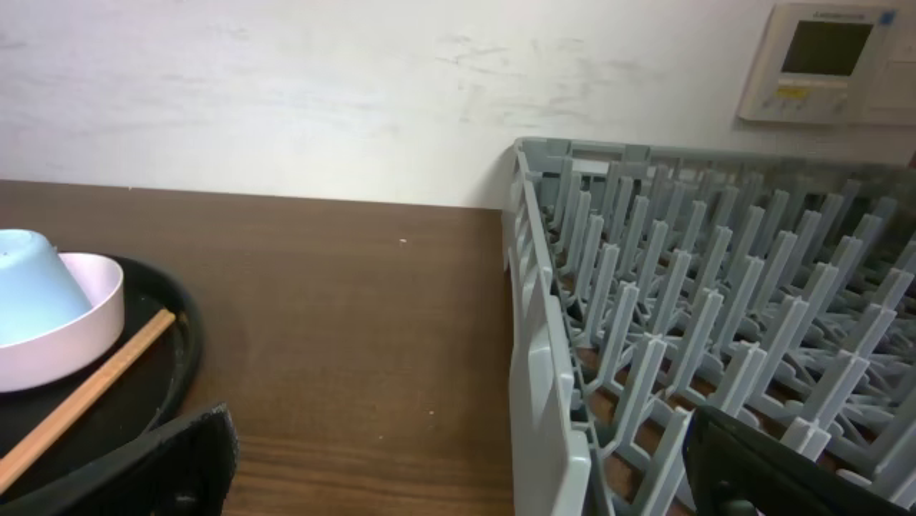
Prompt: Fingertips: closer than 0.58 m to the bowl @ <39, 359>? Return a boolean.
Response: true

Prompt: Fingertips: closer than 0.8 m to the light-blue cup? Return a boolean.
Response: true

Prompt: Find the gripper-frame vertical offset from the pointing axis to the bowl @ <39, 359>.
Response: 0.111 m down

